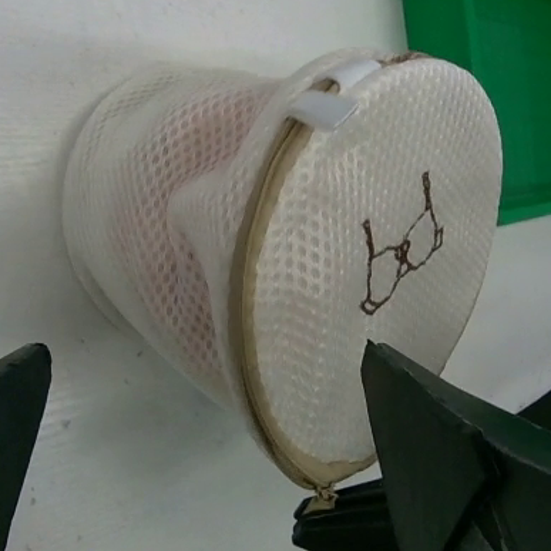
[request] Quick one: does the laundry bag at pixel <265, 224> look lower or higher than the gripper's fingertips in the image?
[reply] Higher.
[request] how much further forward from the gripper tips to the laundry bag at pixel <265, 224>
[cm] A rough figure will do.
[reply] 3
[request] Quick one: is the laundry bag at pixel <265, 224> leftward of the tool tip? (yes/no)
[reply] No.
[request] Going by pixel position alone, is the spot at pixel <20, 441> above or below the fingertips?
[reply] Below.
